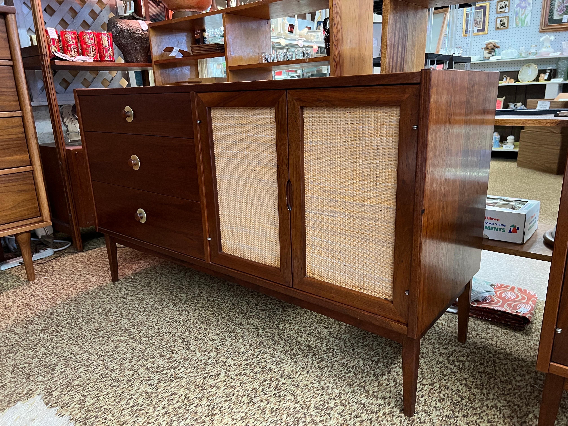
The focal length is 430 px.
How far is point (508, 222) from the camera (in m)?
1.218
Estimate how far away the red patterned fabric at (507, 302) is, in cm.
146.7
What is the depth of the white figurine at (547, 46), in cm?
431.6
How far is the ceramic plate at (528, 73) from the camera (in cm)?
444.9
